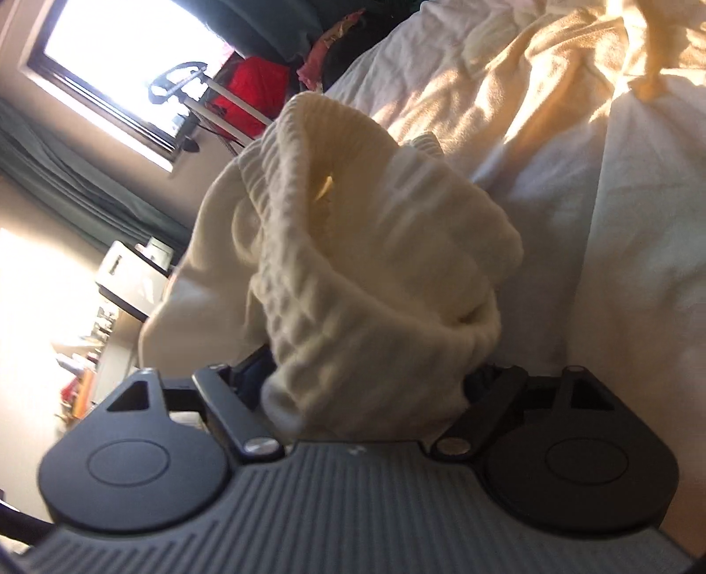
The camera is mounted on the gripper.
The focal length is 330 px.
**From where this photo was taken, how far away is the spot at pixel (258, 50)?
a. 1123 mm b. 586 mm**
a

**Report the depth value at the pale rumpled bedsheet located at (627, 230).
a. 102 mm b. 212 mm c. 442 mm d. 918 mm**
a

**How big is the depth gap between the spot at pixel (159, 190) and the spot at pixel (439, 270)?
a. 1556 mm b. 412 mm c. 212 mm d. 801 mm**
a

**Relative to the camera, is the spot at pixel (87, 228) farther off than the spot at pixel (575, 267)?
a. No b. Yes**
b

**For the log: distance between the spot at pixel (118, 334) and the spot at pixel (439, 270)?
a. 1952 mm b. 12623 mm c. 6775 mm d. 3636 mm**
a

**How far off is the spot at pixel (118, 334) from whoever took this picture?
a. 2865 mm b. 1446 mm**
b

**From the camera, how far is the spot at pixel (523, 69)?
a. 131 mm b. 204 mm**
b

